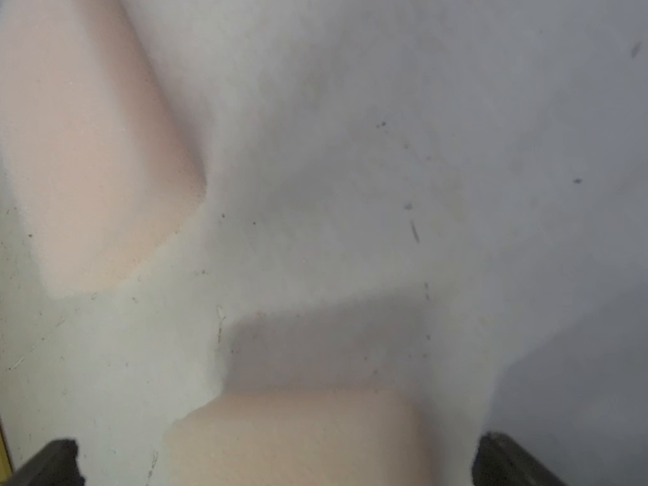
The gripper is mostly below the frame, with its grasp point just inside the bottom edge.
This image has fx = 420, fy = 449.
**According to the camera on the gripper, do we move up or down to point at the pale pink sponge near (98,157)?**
up

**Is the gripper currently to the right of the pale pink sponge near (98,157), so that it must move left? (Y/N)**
Y

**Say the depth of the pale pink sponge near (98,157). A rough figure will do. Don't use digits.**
fifteen centimetres

